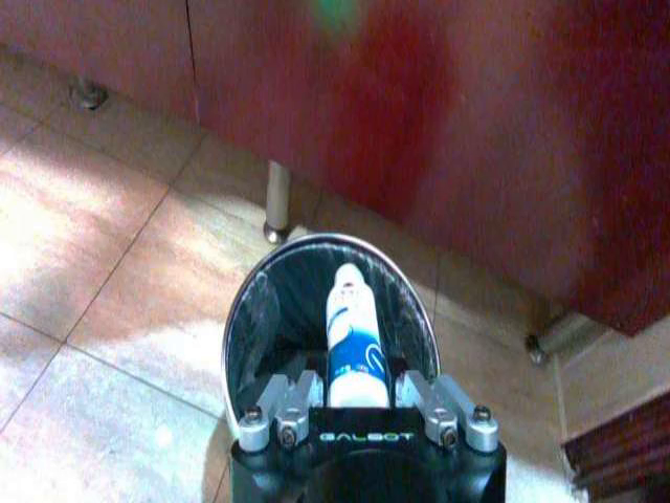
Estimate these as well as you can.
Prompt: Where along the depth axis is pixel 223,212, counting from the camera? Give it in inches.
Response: Roughly 28.6 inches from the viewpoint.

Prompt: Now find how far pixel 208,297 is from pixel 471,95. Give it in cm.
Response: It comes to 50.1 centimetres.

